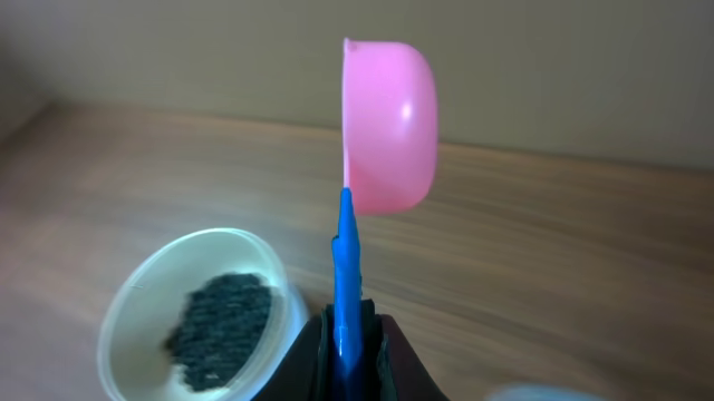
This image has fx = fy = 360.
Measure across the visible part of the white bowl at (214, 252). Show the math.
Actual size ≈ 18.0 cm
Edges: (107, 314), (306, 314)
Size in the image = 306 - 107 = 199 px
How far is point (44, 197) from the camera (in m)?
0.620
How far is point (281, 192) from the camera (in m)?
0.511
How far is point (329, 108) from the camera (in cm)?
54.6
